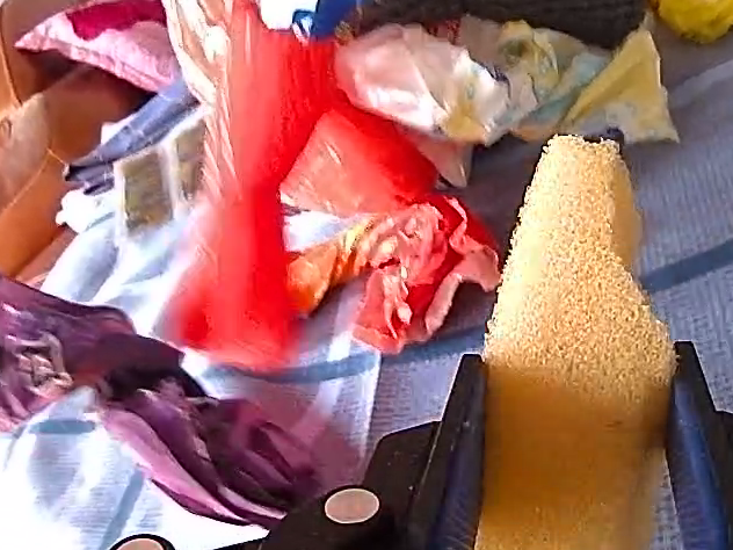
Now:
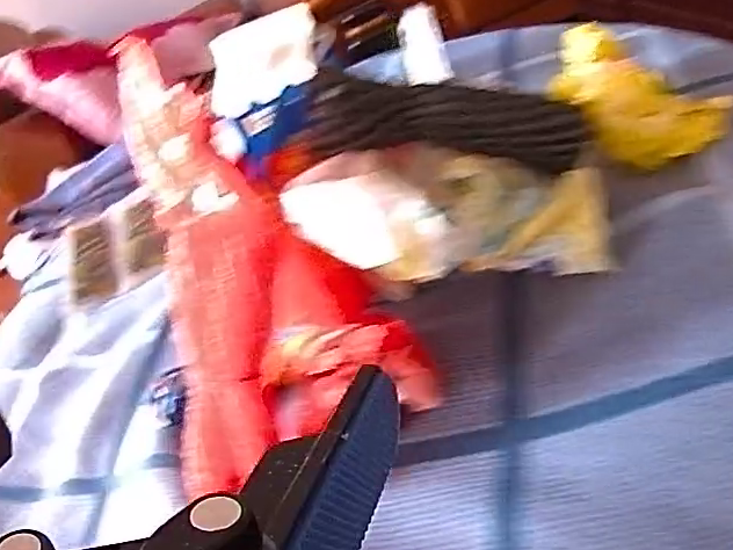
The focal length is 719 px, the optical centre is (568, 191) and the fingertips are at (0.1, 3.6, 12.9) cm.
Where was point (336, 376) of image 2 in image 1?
[397, 264]
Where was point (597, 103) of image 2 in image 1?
out of view
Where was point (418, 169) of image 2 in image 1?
[468, 40]
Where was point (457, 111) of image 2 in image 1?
out of view
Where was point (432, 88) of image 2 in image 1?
out of view
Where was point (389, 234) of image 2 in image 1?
[443, 95]
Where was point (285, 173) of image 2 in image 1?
[332, 52]
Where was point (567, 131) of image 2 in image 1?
out of view
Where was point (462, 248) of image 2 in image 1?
[520, 112]
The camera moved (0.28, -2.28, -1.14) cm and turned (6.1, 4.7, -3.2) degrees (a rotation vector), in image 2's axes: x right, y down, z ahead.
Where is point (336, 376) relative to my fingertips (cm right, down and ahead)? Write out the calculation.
In image 1: (397, 264)
Lens distortion: too large to triangulate
Depth ≈ 26.6 cm
Right of the camera ≈ -9.1 cm
Down from the camera ≈ 7.3 cm
Offset = (right, down, depth) - fingertips = (-9.1, 7.3, 26.6) - (0.1, 3.6, 12.9) = (-9.2, 3.7, 13.7) cm
Would the fingertips close on that exact spot? no
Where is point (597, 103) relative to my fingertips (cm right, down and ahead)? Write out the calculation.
In image 1: out of view, so can't triangulate
Depth ≈ 33.7 cm
Right of the camera = (x - centre x) * depth / focal length = (597 - 568) * 33.7 / 719 = 1.4 cm
Down from the camera = (y - centre y) * depth / focal length = (103 - 191) * 33.7 / 719 = -4.1 cm
Offset = (right, down, depth) - fingertips = (1.4, -4.1, 33.7) - (0.1, 3.6, 12.9) = (1.3, -7.7, 20.8) cm
Would the fingertips close on that exact spot? no
